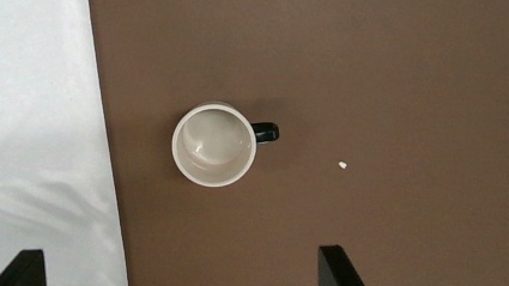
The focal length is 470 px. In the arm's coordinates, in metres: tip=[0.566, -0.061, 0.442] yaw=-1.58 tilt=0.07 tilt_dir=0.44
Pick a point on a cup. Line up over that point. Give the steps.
Cup: at (214, 140)
Spot straight below the gripper: (212, 113)
Offset right in the picture ≈ 0.002 m
Offset up in the picture ≈ -0.036 m
Picture right, in the arm's axes = (cos(yaw), sin(yaw)) = (cos(-1.58), sin(-1.58)) = (-0.009, -1.000)
Picture up, in the arm's axes = (-sin(yaw), cos(yaw)) = (1.000, -0.009)
Move = offset right × picture right + offset up × picture up = 0.002 × (-0.009, -1.000) + (-0.036) × (1.000, -0.009) = (-0.036, -0.002) m
New position = tip + move = (0.566, -0.061) + (-0.036, -0.002) = (0.530, -0.063) m
Length of the move = √((-0.036)² + (-0.002)²) = 0.036 m
Lined up before the move (within 0.02 m)? 0.036 ≥ 0.02, so no
